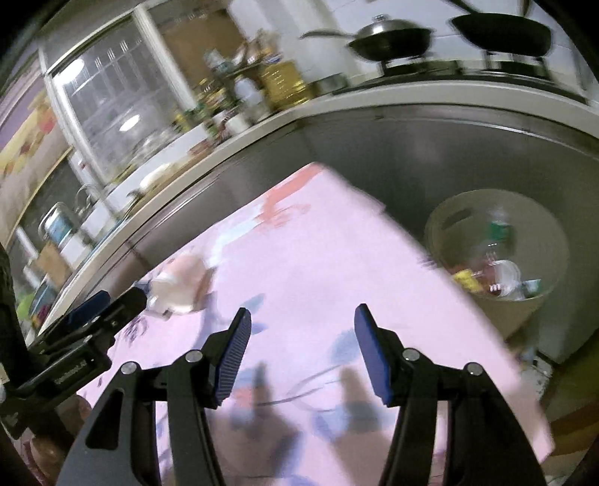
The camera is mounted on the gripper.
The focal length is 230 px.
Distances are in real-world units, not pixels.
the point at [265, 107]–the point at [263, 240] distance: 0.856 m
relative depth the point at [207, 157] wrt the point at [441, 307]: 0.494 m
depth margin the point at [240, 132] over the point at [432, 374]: 0.808 m
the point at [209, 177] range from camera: 0.693 m
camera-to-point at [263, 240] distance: 0.358 m
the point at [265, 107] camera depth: 0.891 m
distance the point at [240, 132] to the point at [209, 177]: 0.329 m
